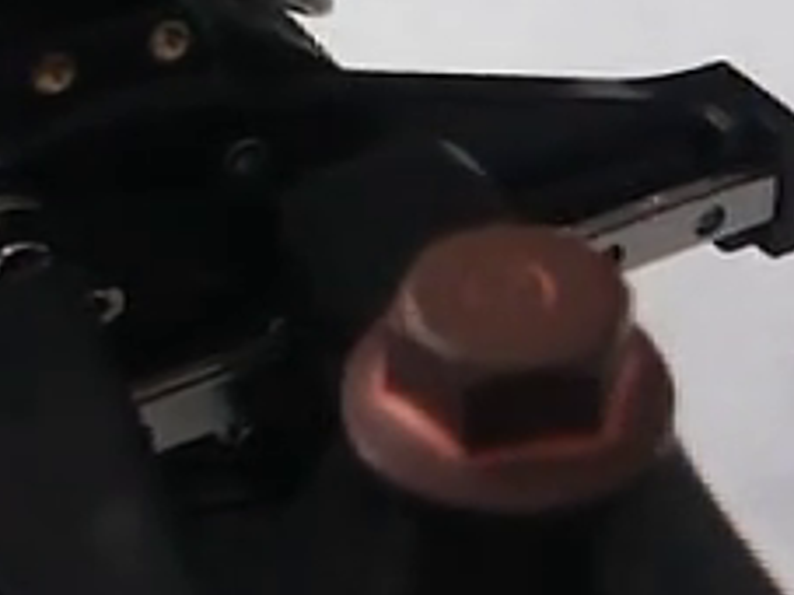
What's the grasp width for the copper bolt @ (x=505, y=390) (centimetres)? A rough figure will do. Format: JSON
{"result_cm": 2}
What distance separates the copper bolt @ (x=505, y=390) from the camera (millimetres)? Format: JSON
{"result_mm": 100}
